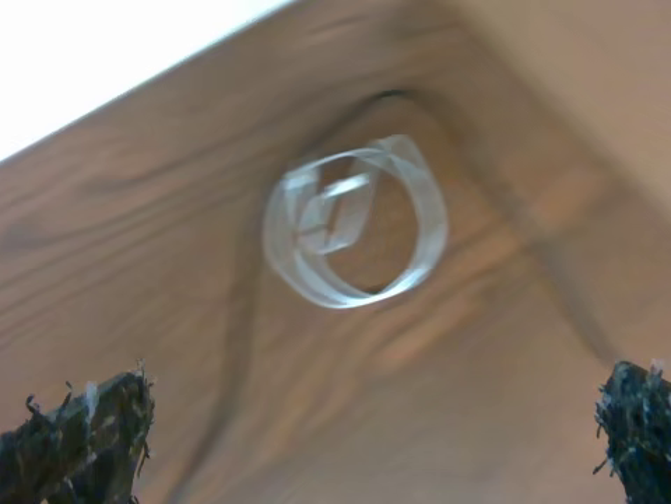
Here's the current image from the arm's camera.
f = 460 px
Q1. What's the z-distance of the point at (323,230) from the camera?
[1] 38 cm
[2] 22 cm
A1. 1

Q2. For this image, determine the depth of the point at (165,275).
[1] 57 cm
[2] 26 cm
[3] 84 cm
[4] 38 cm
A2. 4

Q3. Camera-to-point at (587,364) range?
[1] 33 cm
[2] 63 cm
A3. 1

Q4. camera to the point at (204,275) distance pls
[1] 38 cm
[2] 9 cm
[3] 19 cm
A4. 1

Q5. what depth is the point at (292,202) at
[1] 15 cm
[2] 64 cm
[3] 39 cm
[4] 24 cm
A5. 3

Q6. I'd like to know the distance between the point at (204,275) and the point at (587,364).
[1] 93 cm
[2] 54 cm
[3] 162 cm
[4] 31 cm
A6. 4

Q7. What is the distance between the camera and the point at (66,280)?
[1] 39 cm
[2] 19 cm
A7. 1

